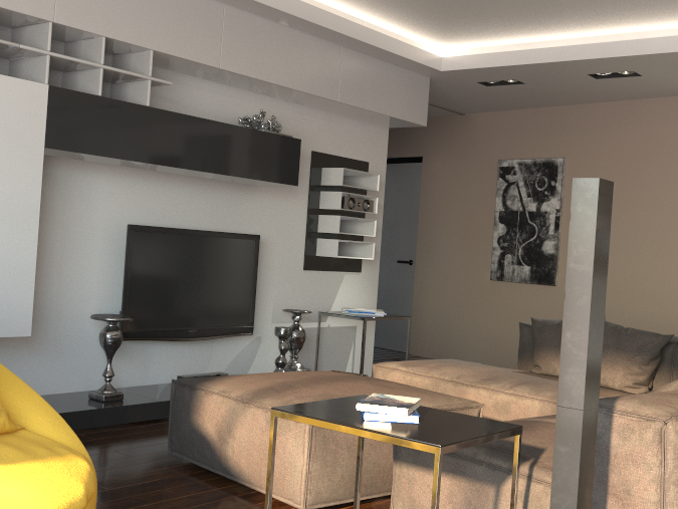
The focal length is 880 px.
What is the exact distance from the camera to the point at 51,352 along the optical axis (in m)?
5.07

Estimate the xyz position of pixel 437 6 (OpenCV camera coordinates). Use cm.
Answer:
(65, -163, 579)

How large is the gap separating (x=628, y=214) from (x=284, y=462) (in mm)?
4905

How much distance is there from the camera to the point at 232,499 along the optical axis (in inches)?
142

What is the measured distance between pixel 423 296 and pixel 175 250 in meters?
4.13

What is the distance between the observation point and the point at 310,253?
672cm

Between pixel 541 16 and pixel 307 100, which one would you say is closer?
pixel 541 16

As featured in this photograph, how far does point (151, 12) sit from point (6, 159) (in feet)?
4.03

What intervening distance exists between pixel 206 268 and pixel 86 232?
2.79 feet

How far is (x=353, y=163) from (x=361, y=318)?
1.33 metres

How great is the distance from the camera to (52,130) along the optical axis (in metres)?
4.56

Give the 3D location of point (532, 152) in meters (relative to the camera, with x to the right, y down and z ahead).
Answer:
(1.82, -0.96, 8.22)

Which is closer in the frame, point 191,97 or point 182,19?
point 182,19

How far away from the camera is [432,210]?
914cm

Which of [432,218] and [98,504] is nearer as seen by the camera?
[98,504]

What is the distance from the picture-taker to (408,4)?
5.80 m

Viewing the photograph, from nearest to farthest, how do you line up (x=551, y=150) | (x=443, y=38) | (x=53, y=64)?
(x=53, y=64), (x=443, y=38), (x=551, y=150)

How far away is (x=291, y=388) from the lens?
3883 mm

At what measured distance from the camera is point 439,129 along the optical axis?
912cm

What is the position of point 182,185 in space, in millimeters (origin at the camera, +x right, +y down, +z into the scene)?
(-1008, -447, 5731)

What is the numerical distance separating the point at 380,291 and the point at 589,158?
2939 mm

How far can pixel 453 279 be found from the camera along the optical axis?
8875 millimetres

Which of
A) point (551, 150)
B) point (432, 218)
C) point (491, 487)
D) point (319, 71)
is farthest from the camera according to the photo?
point (432, 218)
